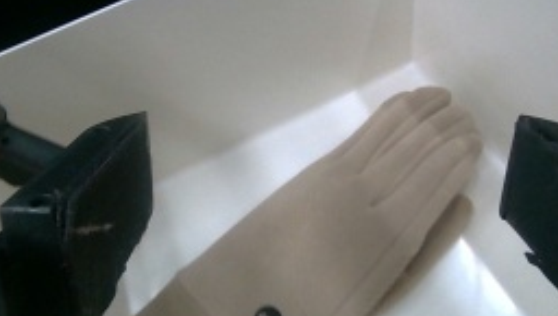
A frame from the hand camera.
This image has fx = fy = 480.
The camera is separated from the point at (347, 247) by 0.25 m.
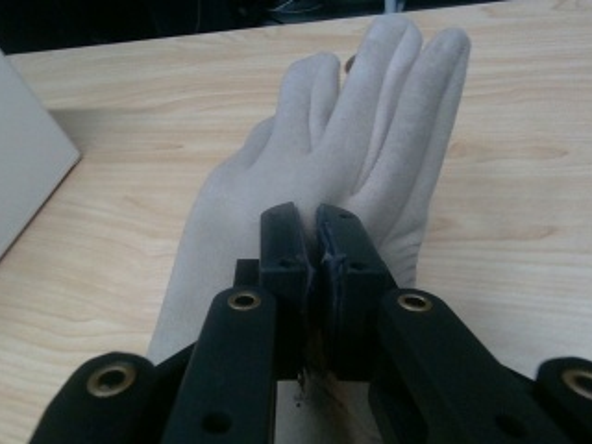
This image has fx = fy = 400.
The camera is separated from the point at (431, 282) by 0.21 m.
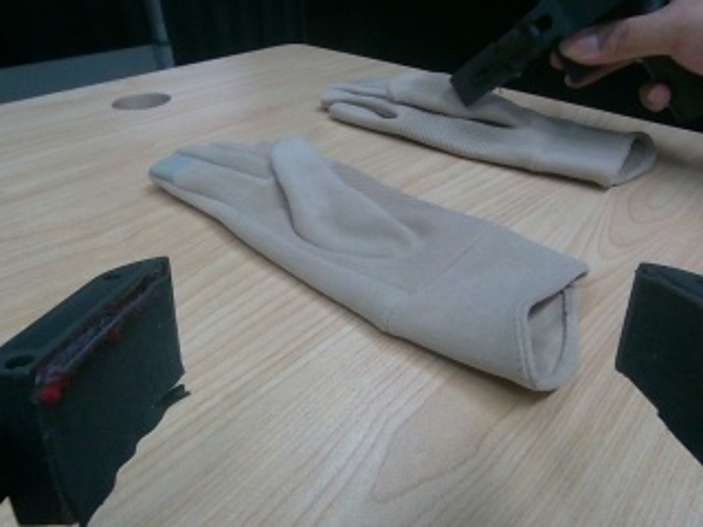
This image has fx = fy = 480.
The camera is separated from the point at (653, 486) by 0.13 m.
